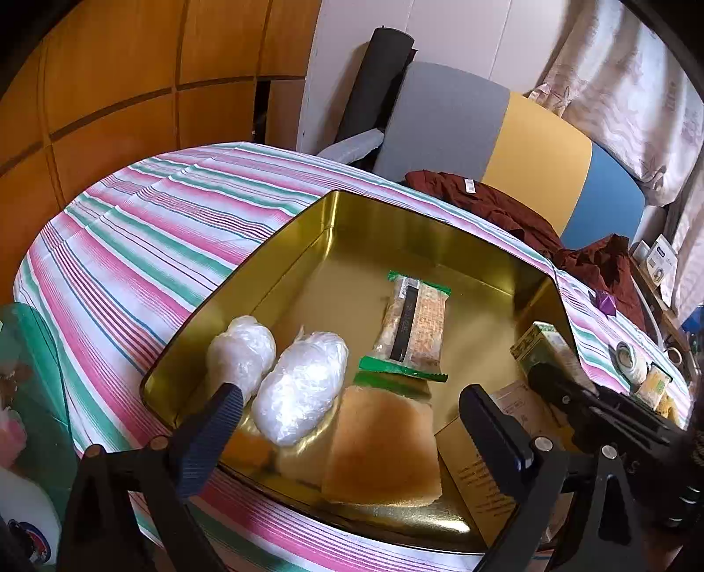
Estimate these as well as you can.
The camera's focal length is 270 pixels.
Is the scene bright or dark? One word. Bright
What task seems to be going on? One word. Packing
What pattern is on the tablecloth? The tablecloth has stripes in pink, green, white and blue.
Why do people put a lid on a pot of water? To make it boil faster
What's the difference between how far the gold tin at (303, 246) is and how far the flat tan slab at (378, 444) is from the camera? Around 5.6 inches.
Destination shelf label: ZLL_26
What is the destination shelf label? The destination shelf label is ZLL_26.
